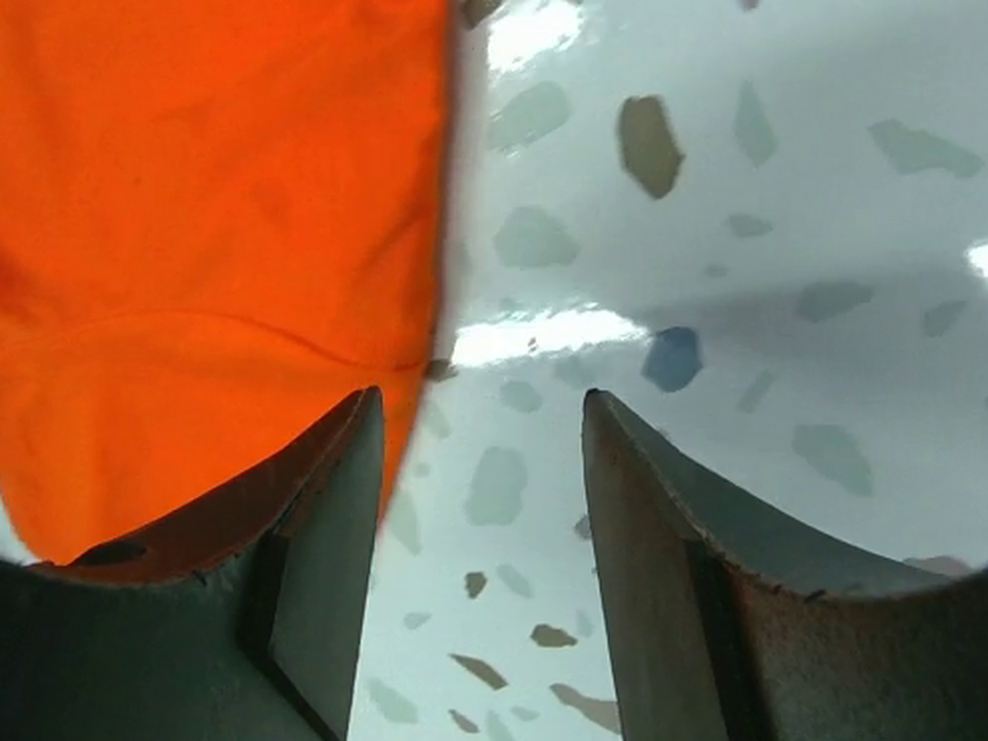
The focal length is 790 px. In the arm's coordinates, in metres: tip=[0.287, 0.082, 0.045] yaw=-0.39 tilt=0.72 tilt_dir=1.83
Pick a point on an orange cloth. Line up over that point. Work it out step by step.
Orange cloth: at (142, 52)
Spot straight below the gripper: (558, 346)
Error right in the image ≈ -0.114 m
Error up in the image ≈ 0.066 m
Image right, in the arm's axes = (cos(yaw), sin(yaw)) = (cos(-0.39), sin(-0.39)) = (0.925, -0.380)
Image up, in the arm's axes = (-sin(yaw), cos(yaw)) = (0.380, 0.925)
Move = error right × image right + error up × image up = -0.114 × (0.925, -0.380) + 0.066 × (0.380, 0.925) = (-0.080, 0.104) m
New position = tip + move = (0.287, 0.082) + (-0.080, 0.104) = (0.207, 0.186) m
Distance to move = √((-0.080)² + 0.104²) = 0.131 m
Lined up already (within 0.02 m)? 0.131 ≥ 0.02, so no
